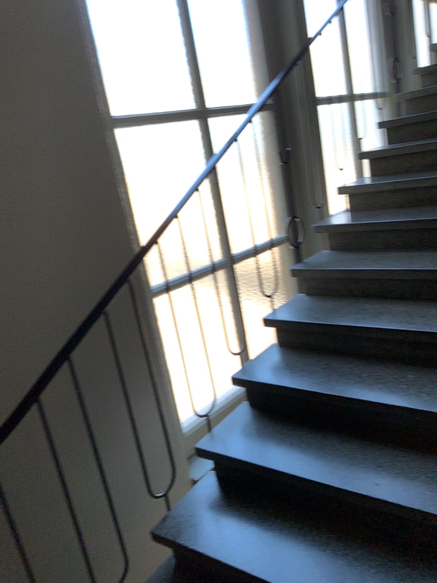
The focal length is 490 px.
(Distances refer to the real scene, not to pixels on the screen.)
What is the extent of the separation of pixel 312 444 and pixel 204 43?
2.12 meters

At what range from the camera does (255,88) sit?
9.98 ft

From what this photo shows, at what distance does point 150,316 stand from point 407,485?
121cm

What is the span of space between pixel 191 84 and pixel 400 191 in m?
1.33

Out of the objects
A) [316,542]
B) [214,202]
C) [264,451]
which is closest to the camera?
[316,542]

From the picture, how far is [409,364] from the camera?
196cm

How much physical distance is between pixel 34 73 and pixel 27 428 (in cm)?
129

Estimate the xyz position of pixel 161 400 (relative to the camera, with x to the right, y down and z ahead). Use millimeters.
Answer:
(-261, 541, 2273)

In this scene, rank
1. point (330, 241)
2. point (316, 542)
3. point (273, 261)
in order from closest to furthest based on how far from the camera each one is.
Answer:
point (316, 542)
point (330, 241)
point (273, 261)

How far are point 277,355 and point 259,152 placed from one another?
59.6 inches

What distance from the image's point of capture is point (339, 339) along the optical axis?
216 cm

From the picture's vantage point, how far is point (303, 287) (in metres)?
2.57

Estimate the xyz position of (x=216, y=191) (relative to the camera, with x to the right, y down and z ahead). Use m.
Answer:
(-0.01, -0.42, 2.17)

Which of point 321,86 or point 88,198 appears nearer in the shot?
point 88,198

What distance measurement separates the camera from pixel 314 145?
120 inches

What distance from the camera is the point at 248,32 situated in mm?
2910

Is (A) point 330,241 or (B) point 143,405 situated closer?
(B) point 143,405

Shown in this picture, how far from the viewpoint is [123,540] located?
2166 mm

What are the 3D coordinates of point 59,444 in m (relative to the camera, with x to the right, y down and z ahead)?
(-0.62, 0.62, 1.91)

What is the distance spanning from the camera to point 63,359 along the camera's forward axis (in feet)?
5.84

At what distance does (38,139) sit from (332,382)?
1.46 meters

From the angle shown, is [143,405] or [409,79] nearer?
[143,405]

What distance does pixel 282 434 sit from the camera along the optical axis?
194cm
